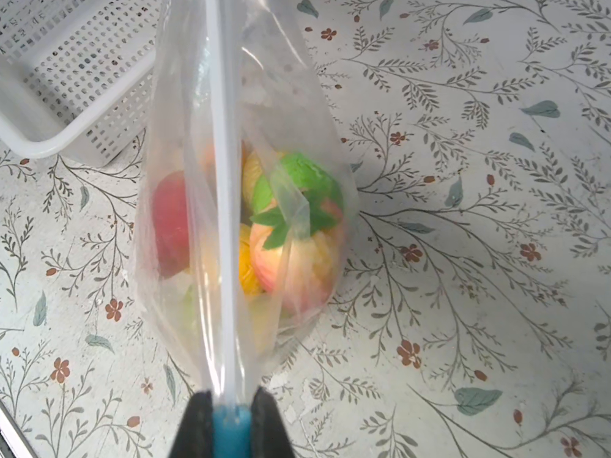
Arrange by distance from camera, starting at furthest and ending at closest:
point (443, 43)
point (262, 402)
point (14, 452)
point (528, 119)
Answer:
point (443, 43) → point (528, 119) → point (14, 452) → point (262, 402)

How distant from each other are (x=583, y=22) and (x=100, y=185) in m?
0.512

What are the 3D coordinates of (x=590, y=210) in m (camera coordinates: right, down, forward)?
(0.227, -0.018, 0.385)

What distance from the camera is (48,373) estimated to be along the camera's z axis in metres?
0.340

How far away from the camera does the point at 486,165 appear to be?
0.399 meters

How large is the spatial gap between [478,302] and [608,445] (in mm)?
107

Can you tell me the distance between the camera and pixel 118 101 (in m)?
0.315

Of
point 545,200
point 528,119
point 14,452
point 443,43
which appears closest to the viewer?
point 14,452

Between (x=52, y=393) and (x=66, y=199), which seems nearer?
(x=52, y=393)

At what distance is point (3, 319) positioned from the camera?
0.353 m

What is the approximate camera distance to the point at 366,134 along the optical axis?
1.350 ft

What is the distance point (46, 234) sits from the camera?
0.379 meters

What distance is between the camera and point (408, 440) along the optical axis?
32.9 cm

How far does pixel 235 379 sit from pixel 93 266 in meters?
0.332

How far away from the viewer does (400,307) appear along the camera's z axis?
360mm

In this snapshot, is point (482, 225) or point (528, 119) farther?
point (528, 119)

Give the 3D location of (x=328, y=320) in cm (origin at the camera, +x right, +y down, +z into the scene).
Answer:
(1.4, 6.8, 35.6)

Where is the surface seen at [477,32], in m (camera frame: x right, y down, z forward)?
(0.174, -0.193, 0.448)

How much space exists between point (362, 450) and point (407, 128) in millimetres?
261

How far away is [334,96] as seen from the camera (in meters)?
0.426

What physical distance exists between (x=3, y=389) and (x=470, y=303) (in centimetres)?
39.6

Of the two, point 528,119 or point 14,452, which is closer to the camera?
point 14,452

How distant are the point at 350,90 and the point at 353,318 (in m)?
0.214
